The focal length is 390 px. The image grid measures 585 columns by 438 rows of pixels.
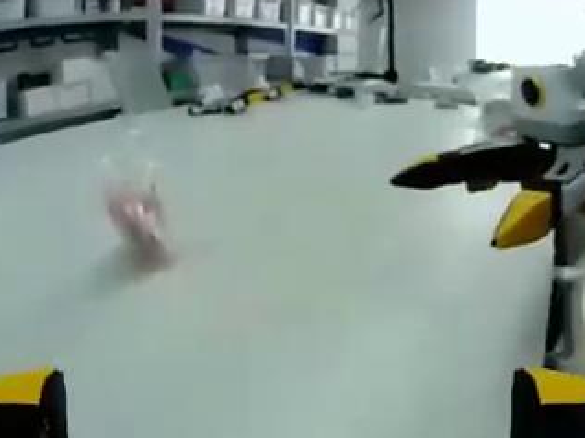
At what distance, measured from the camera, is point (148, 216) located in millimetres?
280

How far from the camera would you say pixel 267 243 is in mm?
339

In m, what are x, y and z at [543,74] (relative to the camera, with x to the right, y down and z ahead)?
(0.208, -0.117, 0.257)

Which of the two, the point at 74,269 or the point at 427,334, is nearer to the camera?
the point at 427,334

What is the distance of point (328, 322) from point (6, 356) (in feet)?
0.683

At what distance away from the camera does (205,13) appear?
2540 mm

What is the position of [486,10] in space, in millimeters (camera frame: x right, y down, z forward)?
(2606, -2763, 4193)

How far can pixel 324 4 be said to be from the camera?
397.4 cm

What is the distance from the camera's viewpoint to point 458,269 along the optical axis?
29.4 cm

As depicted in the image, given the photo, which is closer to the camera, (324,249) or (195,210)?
(324,249)

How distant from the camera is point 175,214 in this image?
1.313 ft

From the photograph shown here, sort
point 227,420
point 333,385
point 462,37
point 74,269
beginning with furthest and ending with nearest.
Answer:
point 462,37 → point 74,269 → point 333,385 → point 227,420

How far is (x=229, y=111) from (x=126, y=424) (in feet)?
3.405

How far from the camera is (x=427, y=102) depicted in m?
1.523

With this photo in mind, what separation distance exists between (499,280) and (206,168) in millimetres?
427

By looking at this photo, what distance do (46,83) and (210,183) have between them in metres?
2.297

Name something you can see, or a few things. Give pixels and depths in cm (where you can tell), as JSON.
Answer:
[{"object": "white table", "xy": [300, 299], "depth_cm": 26.2}, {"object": "small clear resealable bag", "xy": [135, 212]}]

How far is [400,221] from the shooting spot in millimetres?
382
